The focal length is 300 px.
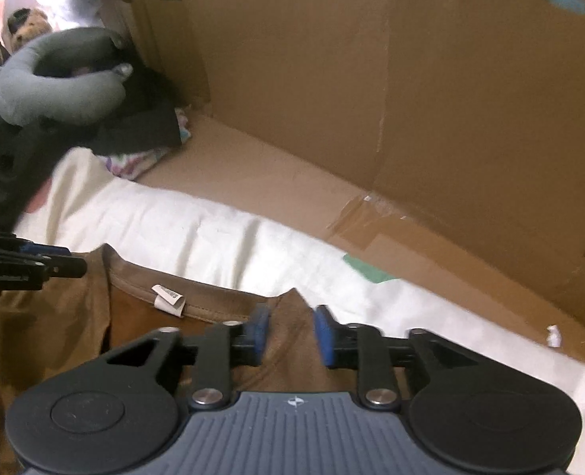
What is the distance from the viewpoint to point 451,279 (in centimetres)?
22.1

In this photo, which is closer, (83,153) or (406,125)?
(406,125)

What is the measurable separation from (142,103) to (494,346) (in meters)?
0.545

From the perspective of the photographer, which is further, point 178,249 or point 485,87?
point 178,249

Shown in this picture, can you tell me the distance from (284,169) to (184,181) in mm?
128

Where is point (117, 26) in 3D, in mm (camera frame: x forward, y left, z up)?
(364, 327, 393)

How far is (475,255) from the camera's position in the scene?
0.234 m

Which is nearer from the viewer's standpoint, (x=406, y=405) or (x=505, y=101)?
(x=406, y=405)

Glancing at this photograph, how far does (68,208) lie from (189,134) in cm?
21.3

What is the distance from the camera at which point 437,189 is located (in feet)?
0.767

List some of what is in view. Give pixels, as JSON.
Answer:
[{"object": "brown t-shirt", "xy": [149, 325]}]

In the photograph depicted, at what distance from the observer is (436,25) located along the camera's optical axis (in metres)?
0.146

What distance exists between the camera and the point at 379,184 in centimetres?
28.2

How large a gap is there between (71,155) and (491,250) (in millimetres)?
499

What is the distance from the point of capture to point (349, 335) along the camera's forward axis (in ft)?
0.304

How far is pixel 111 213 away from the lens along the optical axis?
28.5 centimetres

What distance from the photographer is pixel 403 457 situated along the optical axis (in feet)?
0.122

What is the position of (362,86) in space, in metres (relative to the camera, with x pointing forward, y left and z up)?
(0.229, -0.060, 0.133)
